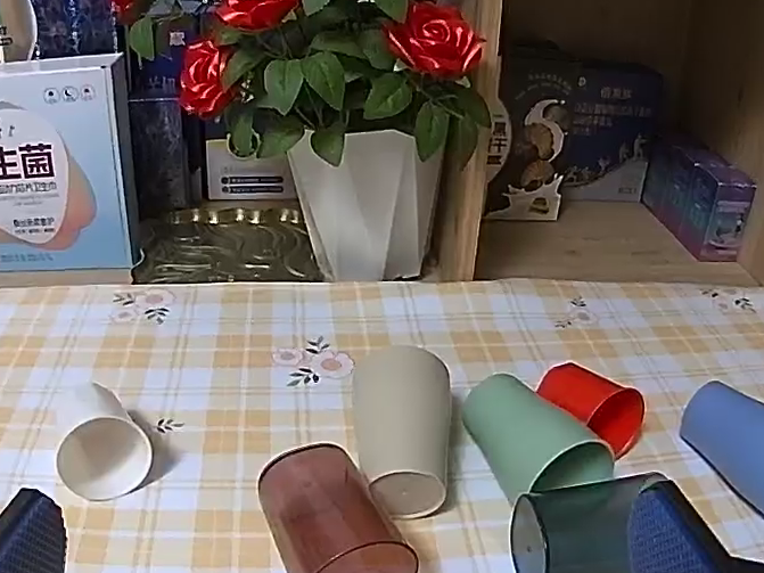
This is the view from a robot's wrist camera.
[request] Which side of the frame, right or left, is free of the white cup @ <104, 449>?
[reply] right
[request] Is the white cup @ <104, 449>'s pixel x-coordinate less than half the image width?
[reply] yes
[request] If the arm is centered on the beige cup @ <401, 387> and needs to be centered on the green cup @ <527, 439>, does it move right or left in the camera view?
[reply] right
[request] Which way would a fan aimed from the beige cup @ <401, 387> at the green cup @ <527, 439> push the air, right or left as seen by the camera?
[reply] right
